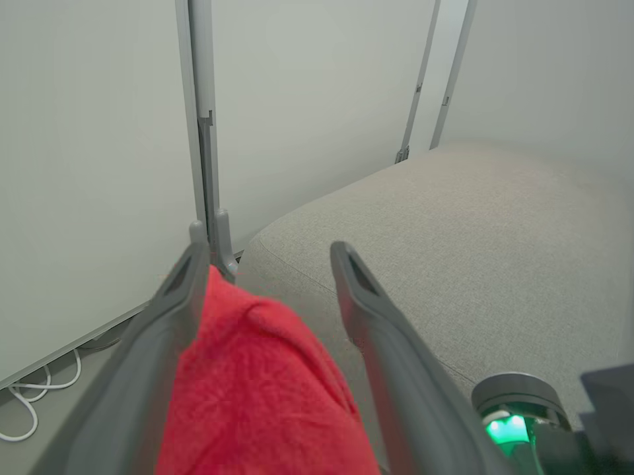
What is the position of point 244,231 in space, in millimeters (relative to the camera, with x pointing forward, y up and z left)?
(941, 17, 213)

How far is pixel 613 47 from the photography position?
0.976 meters

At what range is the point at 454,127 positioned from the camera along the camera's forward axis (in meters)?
1.378

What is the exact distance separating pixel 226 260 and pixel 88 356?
0.407 m

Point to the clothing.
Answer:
(260, 390)

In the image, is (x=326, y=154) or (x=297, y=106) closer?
(x=297, y=106)

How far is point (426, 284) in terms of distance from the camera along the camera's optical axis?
468mm

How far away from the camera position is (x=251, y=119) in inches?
30.97

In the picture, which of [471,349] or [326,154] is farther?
[326,154]

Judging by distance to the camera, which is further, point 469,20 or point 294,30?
point 469,20

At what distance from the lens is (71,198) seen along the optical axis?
1.724 ft

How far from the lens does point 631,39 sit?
94.3 centimetres

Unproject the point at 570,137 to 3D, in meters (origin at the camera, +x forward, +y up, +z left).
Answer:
(1.132, 0.335, -0.846)

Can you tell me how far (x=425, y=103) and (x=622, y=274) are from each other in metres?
1.068

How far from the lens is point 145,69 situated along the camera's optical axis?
54.4 cm

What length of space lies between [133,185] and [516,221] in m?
0.739

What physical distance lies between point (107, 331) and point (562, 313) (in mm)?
899

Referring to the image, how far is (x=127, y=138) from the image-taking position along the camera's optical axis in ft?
1.856
